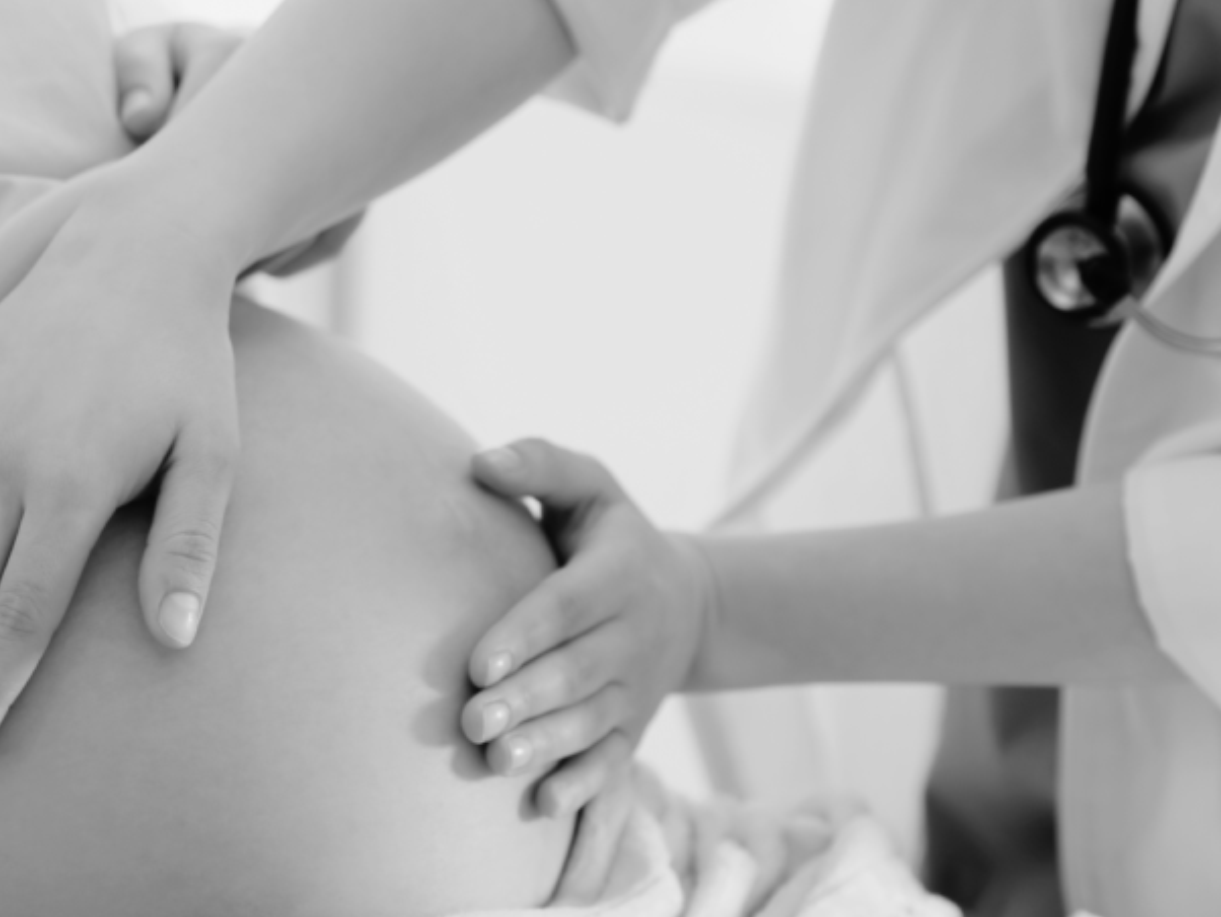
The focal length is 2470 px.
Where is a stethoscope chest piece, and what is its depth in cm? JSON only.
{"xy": [1094, 260], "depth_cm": 90.4}
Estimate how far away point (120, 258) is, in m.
0.79
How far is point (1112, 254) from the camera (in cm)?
90.0
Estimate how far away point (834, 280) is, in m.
1.03
